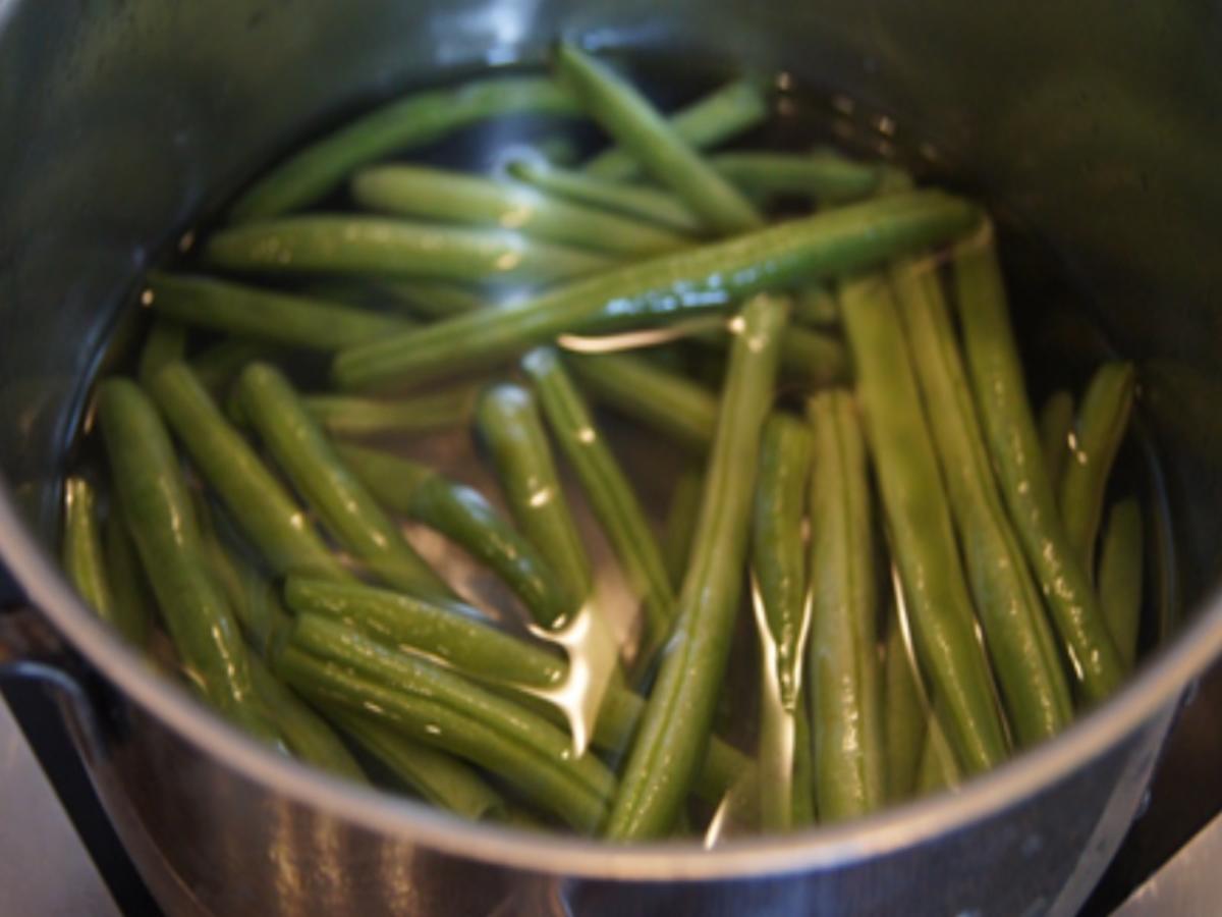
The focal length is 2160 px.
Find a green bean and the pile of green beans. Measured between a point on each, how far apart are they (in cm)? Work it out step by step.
Green bean: pixel (665, 285), depth ~ 33.3 cm
Pile of green beans: pixel (611, 484), depth ~ 32.0 cm
Offset across the image ~ 3.2 cm
Depth offset = 33.3 - 32.0 = 1.3 cm
Distance = sqrt(offset across the image**2 + depth offset**2) = sqrt(3.2**2 + 1.3**2) = 3.5 cm
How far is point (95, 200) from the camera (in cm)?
33.3
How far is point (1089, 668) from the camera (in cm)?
29.8
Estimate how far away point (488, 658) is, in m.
0.29
